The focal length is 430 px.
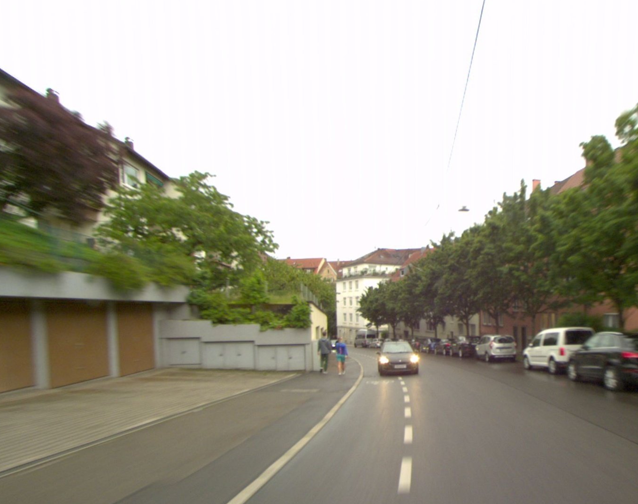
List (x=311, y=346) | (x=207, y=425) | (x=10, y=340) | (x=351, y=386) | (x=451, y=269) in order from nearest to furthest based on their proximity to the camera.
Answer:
(x=207, y=425) → (x=10, y=340) → (x=351, y=386) → (x=311, y=346) → (x=451, y=269)

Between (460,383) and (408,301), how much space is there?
36.5 meters

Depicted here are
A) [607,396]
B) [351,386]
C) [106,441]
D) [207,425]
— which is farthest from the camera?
[351,386]

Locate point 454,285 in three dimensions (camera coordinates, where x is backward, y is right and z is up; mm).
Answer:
(-31747, 10511, -2271)

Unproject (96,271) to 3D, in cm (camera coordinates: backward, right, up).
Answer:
(-1466, -603, -74)

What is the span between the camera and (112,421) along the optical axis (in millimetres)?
9056

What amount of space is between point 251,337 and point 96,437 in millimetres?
11375

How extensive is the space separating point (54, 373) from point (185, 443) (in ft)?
27.1

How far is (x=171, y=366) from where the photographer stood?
1892 centimetres

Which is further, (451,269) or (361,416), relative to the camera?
(451,269)

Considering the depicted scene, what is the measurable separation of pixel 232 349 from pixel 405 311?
1460 inches

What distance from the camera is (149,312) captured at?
61.2ft

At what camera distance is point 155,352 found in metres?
18.6

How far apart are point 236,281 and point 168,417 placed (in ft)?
44.6

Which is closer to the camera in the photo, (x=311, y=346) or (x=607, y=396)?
(x=607, y=396)

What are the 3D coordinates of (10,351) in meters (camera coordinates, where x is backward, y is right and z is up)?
(-12.40, -7.10, -2.58)

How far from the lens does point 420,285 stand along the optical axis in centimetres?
4014

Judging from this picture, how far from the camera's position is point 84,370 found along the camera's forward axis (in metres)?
14.8

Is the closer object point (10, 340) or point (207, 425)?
point (207, 425)

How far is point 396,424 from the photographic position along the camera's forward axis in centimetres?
758

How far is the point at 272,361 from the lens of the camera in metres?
19.0

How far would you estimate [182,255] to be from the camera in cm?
2274

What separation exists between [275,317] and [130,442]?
12.6m
